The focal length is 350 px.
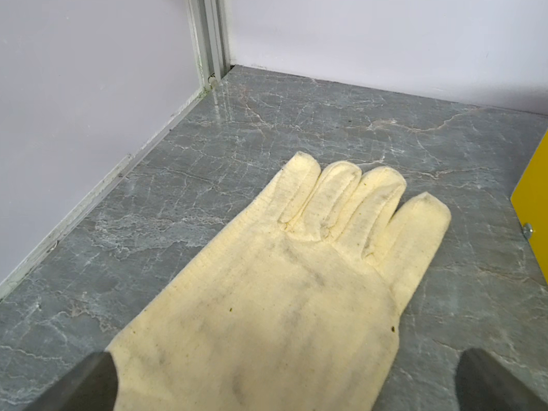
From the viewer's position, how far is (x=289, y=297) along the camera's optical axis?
222 mm

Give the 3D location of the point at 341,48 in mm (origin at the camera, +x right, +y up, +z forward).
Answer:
(85, 184, 420)

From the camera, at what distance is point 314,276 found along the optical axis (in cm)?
22.9

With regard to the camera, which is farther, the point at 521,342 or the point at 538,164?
the point at 538,164

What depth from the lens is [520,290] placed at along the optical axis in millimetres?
228

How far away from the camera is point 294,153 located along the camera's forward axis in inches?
12.97

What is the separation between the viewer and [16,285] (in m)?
0.24

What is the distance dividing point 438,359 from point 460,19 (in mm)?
329

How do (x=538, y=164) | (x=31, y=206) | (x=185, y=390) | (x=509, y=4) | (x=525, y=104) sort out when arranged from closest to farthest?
(x=185, y=390) → (x=538, y=164) → (x=31, y=206) → (x=509, y=4) → (x=525, y=104)

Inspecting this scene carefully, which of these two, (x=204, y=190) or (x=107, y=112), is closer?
(x=204, y=190)

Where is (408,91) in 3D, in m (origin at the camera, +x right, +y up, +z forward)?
(0.169, 0.134, 0.422)

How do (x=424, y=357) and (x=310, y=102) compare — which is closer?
(x=424, y=357)

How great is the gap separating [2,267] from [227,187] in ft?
0.63

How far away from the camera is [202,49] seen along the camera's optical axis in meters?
0.46

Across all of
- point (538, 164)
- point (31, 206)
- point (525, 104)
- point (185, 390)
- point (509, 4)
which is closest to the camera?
point (185, 390)

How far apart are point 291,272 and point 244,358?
0.06 m

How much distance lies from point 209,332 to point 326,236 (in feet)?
0.32

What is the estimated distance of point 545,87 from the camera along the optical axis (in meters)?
0.37

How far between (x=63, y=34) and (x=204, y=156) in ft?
0.49

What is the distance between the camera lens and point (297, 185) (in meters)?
0.28

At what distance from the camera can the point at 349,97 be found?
39.3 centimetres

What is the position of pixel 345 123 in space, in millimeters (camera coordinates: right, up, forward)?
(76, 82, 360)

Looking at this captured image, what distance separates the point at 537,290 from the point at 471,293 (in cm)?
4.3
